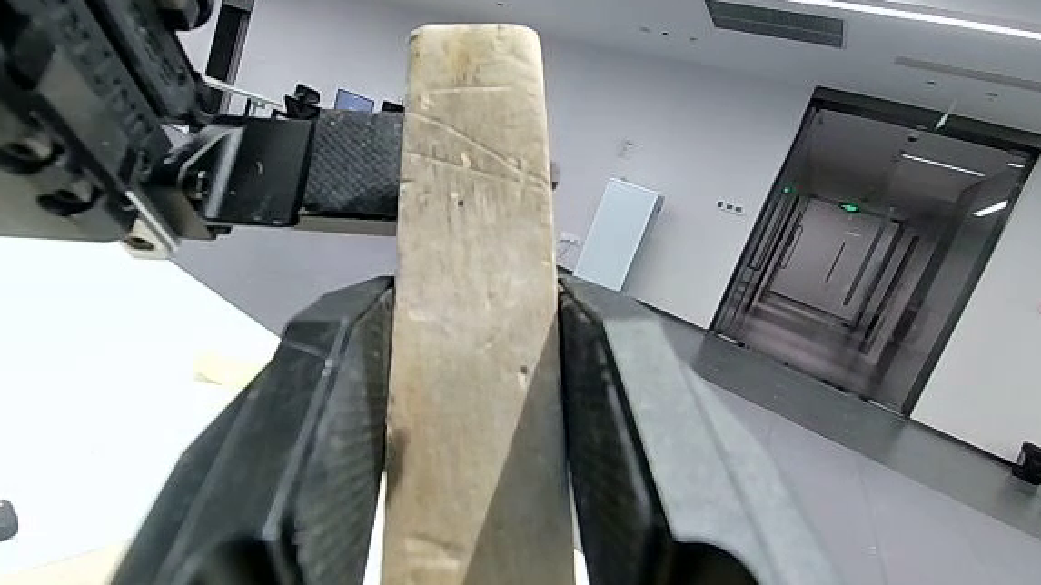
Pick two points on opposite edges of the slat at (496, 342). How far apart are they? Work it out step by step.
Real size ~ 2.8 cm
Opposite edges: (391, 342), (558, 342)
Size in pixels = 558 - 391 = 167 px
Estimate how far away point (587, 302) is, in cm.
8.5
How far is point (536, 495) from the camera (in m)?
0.08
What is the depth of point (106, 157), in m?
0.11
